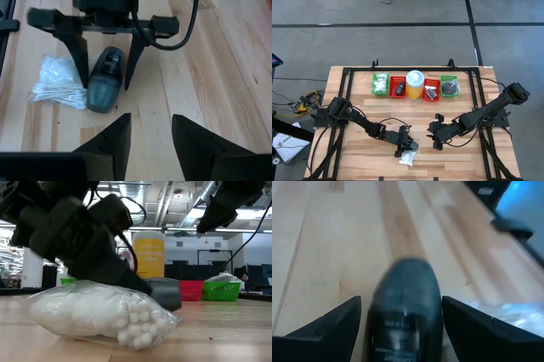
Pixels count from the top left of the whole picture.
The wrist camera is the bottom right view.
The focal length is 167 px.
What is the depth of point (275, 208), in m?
0.195
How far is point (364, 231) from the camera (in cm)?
19.1
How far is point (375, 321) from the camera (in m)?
0.091
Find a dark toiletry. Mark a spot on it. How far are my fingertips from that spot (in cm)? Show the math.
Where the fingertips would meet: at (404, 303), depth ≈ 11.0 cm
Dark toiletry: at (406, 296), depth ≈ 9.4 cm
Ahead = object depth − fingertip depth = 9.4 − 11.0 = -1.6 cm
Right of the fingertips ≈ -0.1 cm
Down from the fingertips ≈ -0.7 cm
Total distance = √(ahead² + right² + down²) = √((-1.6)² + (-0.1)² + (-0.7)²) = 1.7 cm
